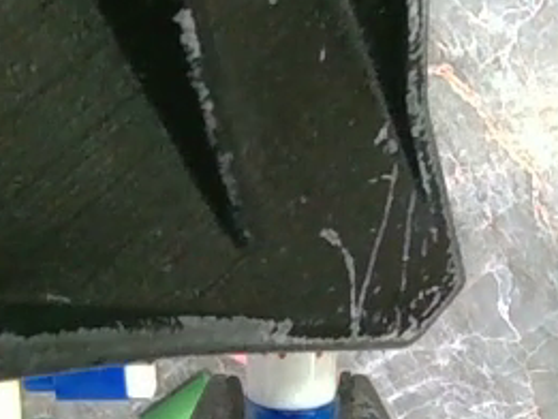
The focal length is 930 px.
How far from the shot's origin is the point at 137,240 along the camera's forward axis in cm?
7.0

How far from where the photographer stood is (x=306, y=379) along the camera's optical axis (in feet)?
0.383

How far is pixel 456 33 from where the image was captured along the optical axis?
260 mm

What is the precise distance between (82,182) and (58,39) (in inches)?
0.40

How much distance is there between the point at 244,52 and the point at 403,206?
0.103 feet

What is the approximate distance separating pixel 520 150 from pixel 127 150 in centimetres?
21.6

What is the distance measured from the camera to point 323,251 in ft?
0.287

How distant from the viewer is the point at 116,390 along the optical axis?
28.5cm

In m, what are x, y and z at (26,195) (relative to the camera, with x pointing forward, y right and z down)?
(0.062, -0.017, -0.001)

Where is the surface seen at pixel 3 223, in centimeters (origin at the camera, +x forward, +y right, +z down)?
(6.2, -1.8, 0.1)

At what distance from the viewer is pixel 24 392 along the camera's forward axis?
0.301 metres

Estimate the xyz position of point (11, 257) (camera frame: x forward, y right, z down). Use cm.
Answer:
(6.3, -1.8, 0.3)

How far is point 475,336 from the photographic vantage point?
28.4 cm

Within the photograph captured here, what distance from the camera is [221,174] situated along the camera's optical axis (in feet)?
0.242

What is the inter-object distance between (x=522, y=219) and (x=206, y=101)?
220mm

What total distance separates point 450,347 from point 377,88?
211mm

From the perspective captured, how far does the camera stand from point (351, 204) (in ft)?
0.290
